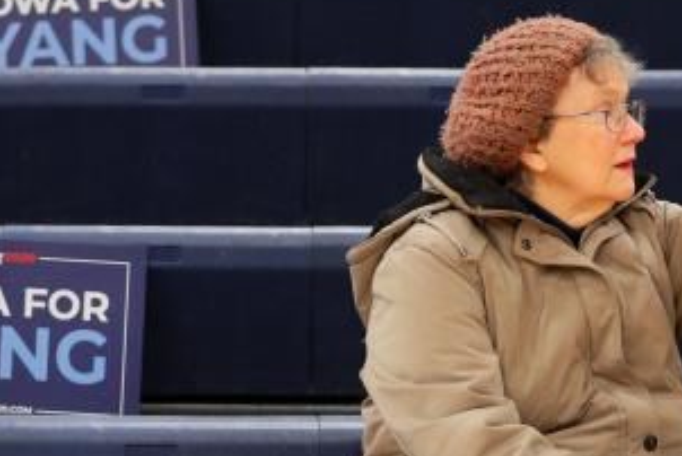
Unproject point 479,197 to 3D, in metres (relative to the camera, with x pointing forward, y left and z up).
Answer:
(4.52, -0.14, 0.03)

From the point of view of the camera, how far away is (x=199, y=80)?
19.9 feet

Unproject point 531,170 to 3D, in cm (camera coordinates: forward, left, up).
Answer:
(460, -19, 6)

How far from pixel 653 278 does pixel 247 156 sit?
1.51 metres

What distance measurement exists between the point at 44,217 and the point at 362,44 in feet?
2.27

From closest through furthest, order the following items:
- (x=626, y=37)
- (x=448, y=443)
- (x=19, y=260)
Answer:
(x=448, y=443) < (x=19, y=260) < (x=626, y=37)

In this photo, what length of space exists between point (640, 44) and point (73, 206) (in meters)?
0.94

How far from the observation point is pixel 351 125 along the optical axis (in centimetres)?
612

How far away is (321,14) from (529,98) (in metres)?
2.14

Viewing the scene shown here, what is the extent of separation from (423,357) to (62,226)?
61.9 inches

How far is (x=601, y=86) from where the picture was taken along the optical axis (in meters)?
4.56

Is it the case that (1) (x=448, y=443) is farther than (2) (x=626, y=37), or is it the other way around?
(2) (x=626, y=37)

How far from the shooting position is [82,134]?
6106mm

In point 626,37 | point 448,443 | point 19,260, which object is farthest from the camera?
point 626,37

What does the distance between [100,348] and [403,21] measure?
120 centimetres

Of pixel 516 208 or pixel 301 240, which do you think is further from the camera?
pixel 301 240

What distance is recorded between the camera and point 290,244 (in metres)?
5.72

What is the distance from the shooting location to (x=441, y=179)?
4571mm

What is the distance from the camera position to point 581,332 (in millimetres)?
4538

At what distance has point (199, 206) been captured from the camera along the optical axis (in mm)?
6175

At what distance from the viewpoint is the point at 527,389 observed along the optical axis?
4507 millimetres

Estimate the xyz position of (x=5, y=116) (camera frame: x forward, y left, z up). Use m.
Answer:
(6.10, 0.45, 0.15)

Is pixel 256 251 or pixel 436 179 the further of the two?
pixel 256 251
